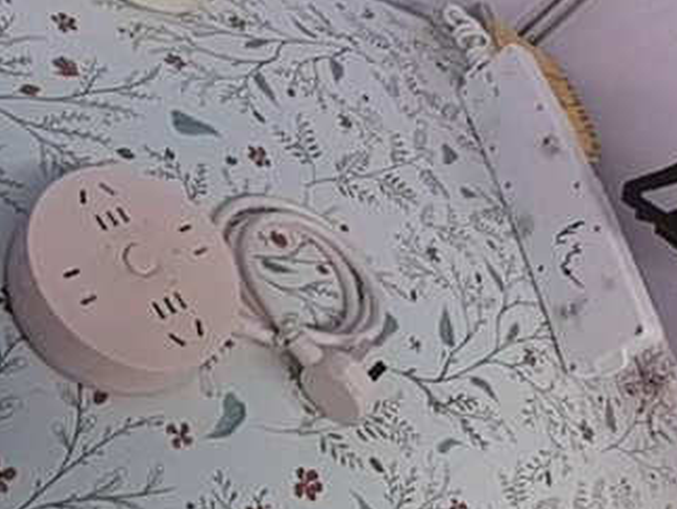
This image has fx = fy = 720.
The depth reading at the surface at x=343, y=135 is twenty inches.
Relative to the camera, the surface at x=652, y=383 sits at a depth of twenty-five inches.
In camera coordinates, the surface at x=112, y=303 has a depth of eleven inches.
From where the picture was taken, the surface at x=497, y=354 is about nineteen inches away.
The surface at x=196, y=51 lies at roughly eighteen inches from the camera.
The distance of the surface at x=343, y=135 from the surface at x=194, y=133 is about five inches.
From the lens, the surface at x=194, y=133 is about sixteen inches away.
